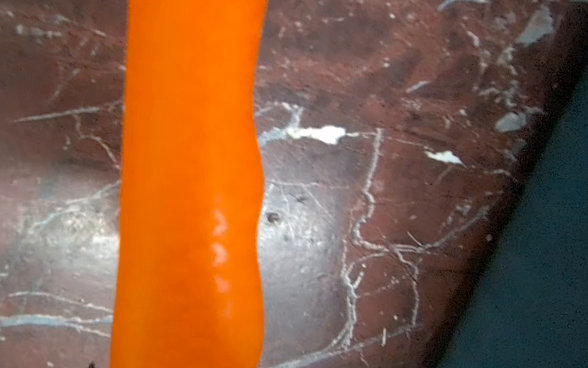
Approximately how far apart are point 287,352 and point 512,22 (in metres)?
0.141

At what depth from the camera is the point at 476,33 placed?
157 millimetres

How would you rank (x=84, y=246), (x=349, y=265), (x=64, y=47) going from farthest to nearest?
(x=349, y=265), (x=84, y=246), (x=64, y=47)

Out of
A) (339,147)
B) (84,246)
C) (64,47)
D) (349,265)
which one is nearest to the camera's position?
(64,47)

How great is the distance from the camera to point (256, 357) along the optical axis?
7.5cm

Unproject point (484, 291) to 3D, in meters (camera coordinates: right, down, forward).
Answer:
(0.071, 0.038, 0.191)

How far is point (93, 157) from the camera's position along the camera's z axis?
0.385 ft

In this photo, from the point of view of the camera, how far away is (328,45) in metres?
0.136

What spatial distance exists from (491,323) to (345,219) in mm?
67

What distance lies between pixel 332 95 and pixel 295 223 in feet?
0.146

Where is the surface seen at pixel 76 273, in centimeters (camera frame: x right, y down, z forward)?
(-7.3, 2.9, 13.0)

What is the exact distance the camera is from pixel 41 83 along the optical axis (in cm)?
10.3

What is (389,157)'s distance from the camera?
0.538 feet

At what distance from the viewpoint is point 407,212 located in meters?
0.178

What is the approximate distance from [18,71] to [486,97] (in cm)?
15.7

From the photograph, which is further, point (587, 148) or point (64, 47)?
point (587, 148)

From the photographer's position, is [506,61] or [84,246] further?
[506,61]

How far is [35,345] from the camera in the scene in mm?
135

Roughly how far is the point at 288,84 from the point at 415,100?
4.8cm

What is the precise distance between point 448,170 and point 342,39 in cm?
6.8

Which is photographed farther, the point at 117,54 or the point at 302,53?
the point at 302,53

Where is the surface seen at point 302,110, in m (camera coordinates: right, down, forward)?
(0.002, -0.023, 0.141)

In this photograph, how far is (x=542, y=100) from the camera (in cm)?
18.1
